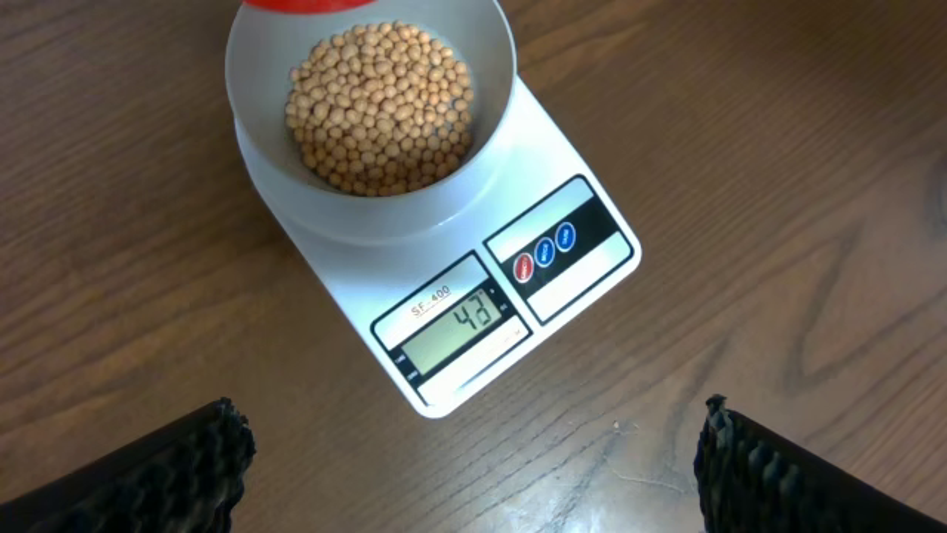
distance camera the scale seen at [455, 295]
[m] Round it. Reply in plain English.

That's 0.25 metres.

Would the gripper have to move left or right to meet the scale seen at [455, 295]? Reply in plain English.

Left!

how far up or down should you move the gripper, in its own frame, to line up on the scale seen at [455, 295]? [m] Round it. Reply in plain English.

Go 0.05 metres down.

